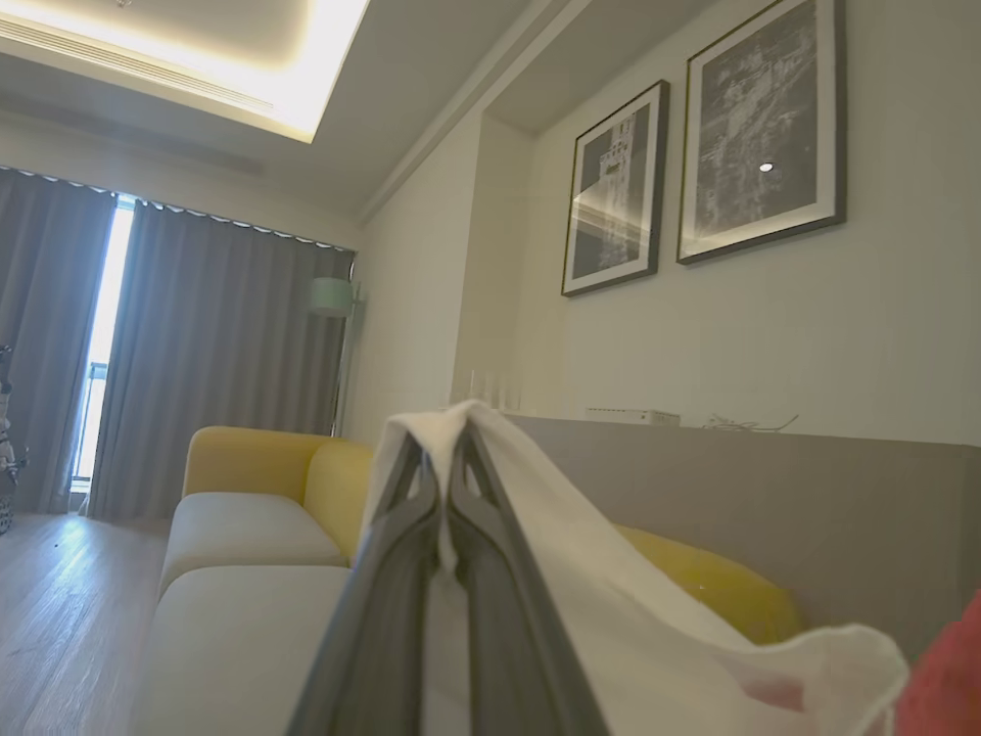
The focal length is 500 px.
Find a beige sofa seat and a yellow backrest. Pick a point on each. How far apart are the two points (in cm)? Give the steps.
Beige sofa seat: pixel (231, 527), depth ≈ 181.9 cm
Yellow backrest: pixel (344, 494), depth ≈ 201.9 cm
Difference across the image ≈ 38.9 cm
Depth difference = 201.9 − 181.9 = 20.0 cm
Straight-line distance = √(difference across the image² + depth difference²) = √(38.9² + 20.0²) = 43.7 cm
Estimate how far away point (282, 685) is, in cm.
82.5
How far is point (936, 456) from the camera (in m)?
0.645
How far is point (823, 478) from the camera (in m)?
0.773
